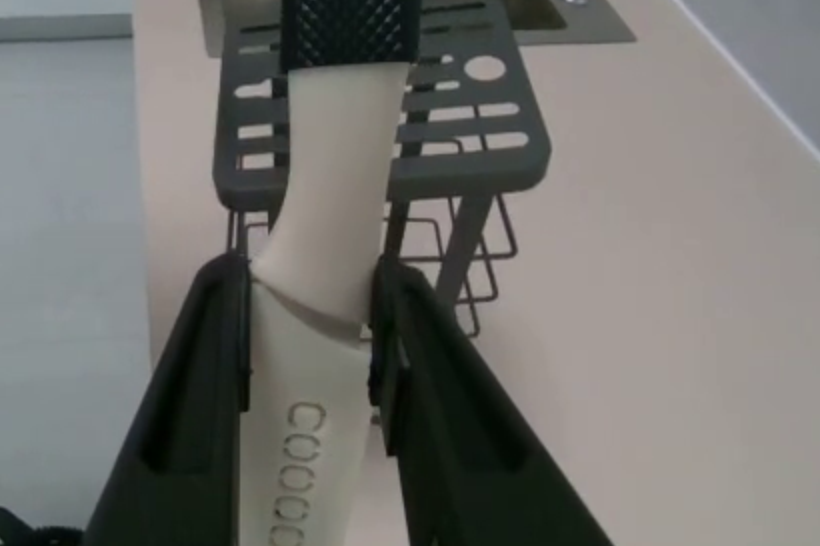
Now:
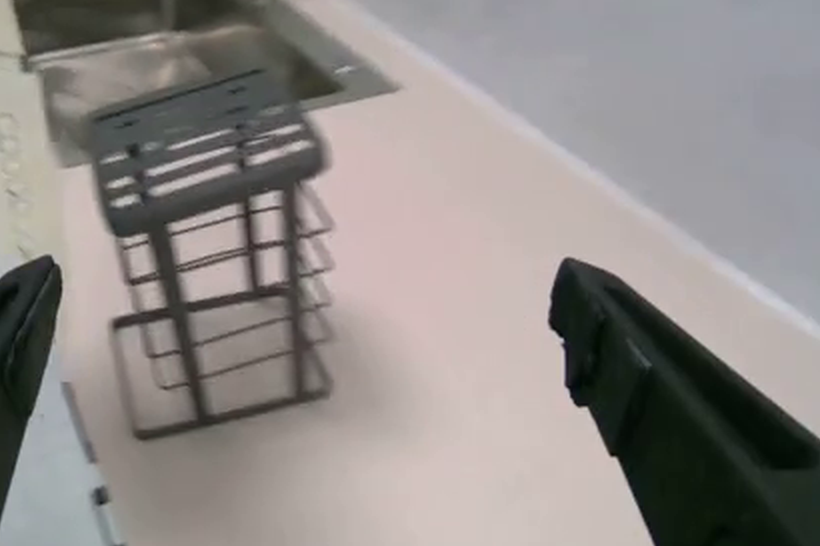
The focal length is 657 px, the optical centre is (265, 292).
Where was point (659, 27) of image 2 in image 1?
out of view
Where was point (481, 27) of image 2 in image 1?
out of view
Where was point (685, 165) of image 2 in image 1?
out of view
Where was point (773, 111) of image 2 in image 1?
out of view
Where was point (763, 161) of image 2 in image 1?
out of view
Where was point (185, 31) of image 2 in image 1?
out of view
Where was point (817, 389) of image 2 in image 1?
out of view
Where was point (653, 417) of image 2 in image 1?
on the gripper
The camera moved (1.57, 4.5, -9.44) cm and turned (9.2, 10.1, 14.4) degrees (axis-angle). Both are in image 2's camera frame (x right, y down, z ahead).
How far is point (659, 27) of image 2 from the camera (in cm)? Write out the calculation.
Same point in image 1: out of view, so can't triangulate
Depth by eye ≈ 59.4 cm
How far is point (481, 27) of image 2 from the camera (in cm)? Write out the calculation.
Same point in image 1: out of view, so can't triangulate
Depth by eye ≈ 78.4 cm
